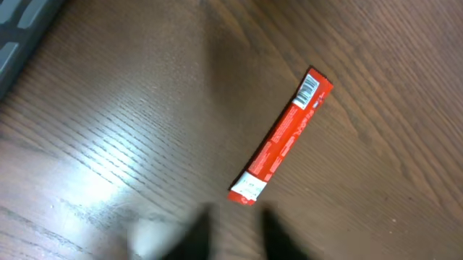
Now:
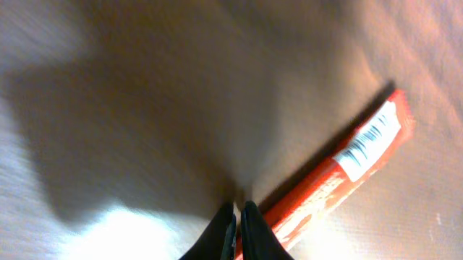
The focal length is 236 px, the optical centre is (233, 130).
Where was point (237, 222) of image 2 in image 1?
on the gripper
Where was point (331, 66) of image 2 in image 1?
[336, 117]
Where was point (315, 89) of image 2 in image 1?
[329, 123]
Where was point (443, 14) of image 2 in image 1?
[378, 109]
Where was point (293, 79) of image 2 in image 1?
[323, 118]
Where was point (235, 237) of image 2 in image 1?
on the gripper
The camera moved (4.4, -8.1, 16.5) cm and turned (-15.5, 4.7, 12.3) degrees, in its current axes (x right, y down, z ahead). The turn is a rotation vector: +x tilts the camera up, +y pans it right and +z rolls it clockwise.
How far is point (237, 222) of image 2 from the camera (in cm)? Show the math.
Same point in image 1: it moves with the camera, so can't triangulate
Estimated depth ≈ 7.2 cm
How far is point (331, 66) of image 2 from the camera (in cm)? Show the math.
Same point in image 1: (336, 117)
Lens distortion: small
Without the rotation = (336, 117) rotated by (15.5, -4.7, -12.3) degrees = (307, 31)
Parallax in y = 31 - 66 = -35 px
Pixels from centre = 31 - 130 = -99 px
Depth = (focal length · move down - pixels from centre · move ahead) / parallax = (236 · (-8.1) - (-99) · 16.5) / (-35) = (-1911.6 - (-1633.5)) / (-35) = -278.1 / (-35) = 7.9 cm
